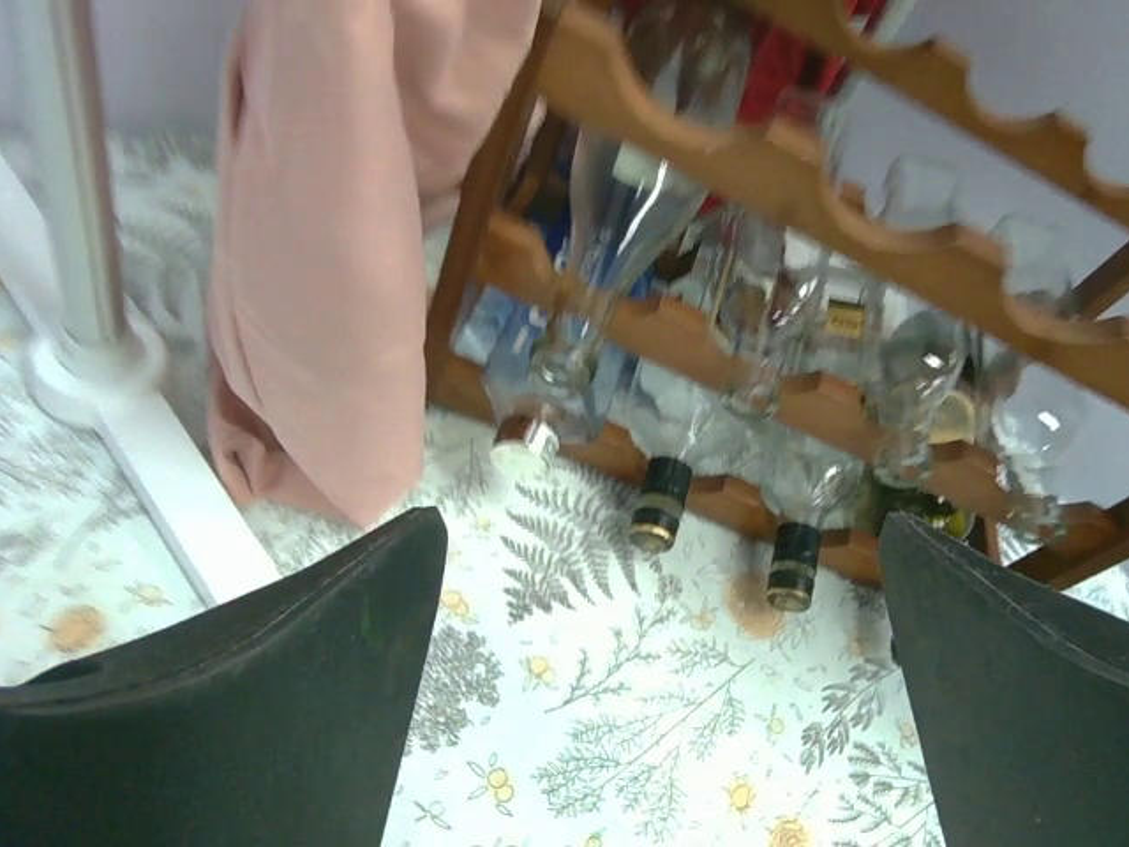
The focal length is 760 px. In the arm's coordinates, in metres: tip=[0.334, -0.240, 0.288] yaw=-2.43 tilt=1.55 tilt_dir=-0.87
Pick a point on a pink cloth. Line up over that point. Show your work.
Pink cloth: pixel (369, 80)
Where the gripper would land: (413, 817)
Offset right in the image ≈ -0.083 m
Offset up in the image ≈ 0.101 m
Image right, in the arm's axes = (cos(yaw), sin(yaw)) = (cos(-2.43), sin(-2.43)) = (-0.757, -0.653)
Image up, in the arm's axes = (-sin(yaw), cos(yaw)) = (0.653, -0.757)
Move = offset right × image right + offset up × image up = -0.083 × (-0.757, -0.653) + 0.101 × (0.653, -0.757) = (0.129, -0.022) m
Goal = tip + move = (0.334, -0.240) + (0.129, -0.022) = (0.463, -0.262) m
Distance to move = √(0.129² + (-0.022)²) = 0.131 m
Lined up before the move (within 0.02 m)? 0.131 ≥ 0.02, so no
